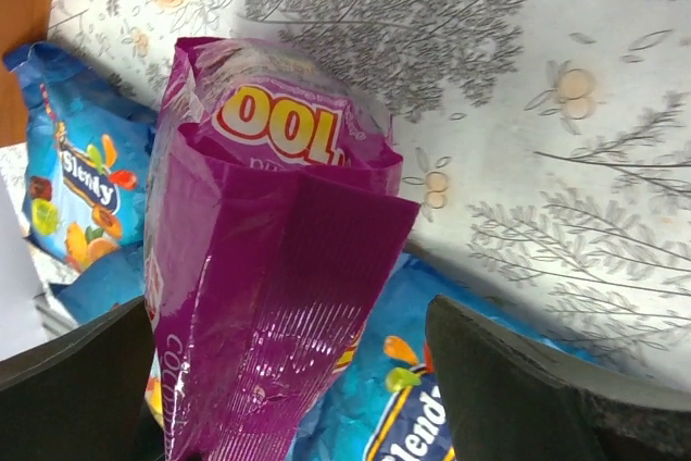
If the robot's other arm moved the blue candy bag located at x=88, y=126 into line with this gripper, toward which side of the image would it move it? right
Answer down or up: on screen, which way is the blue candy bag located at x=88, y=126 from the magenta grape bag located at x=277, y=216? up
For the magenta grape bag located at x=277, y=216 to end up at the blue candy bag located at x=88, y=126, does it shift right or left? left
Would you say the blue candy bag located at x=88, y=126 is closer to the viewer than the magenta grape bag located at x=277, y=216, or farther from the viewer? farther
